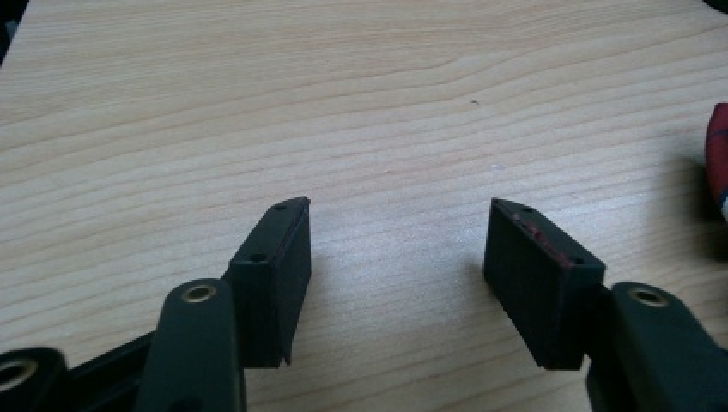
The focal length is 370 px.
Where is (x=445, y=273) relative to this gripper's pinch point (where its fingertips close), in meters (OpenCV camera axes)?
(0.014, 0.013, -0.003)

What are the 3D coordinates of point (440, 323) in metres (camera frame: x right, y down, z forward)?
(0.021, 0.033, 0.103)

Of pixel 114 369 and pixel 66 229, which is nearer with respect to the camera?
pixel 114 369

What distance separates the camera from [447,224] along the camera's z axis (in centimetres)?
11.8

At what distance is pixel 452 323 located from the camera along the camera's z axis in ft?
0.339

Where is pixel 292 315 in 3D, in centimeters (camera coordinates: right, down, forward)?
(-1.5, 2.3, 7.9)

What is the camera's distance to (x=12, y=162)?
13.1cm

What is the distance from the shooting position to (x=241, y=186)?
12.6 cm

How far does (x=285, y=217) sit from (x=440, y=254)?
0.051 metres

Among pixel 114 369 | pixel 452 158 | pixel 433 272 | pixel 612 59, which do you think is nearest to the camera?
pixel 114 369

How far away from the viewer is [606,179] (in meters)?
0.126

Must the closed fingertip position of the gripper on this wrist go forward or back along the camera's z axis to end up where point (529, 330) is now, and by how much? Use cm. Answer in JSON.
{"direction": "back", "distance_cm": 3.7}

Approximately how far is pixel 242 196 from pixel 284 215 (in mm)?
44

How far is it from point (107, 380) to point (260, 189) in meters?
0.073

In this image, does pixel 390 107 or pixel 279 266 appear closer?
pixel 279 266

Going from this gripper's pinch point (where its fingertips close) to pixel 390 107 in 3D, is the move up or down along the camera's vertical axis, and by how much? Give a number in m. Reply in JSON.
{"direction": "up", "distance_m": 0.045}

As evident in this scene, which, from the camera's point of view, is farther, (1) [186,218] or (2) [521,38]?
(2) [521,38]

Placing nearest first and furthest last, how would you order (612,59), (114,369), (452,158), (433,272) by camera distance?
1. (114,369)
2. (433,272)
3. (452,158)
4. (612,59)

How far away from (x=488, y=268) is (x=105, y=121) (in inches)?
5.77

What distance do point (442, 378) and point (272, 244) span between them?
58 mm

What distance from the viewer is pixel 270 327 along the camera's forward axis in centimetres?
6.9

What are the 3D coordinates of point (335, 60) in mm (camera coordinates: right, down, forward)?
(-12, -61, 156)

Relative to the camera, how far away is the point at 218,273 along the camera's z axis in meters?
0.111

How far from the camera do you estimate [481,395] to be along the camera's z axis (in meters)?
0.094

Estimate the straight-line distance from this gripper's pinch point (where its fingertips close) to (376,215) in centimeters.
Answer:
1.0

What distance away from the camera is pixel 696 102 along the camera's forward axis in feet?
0.470
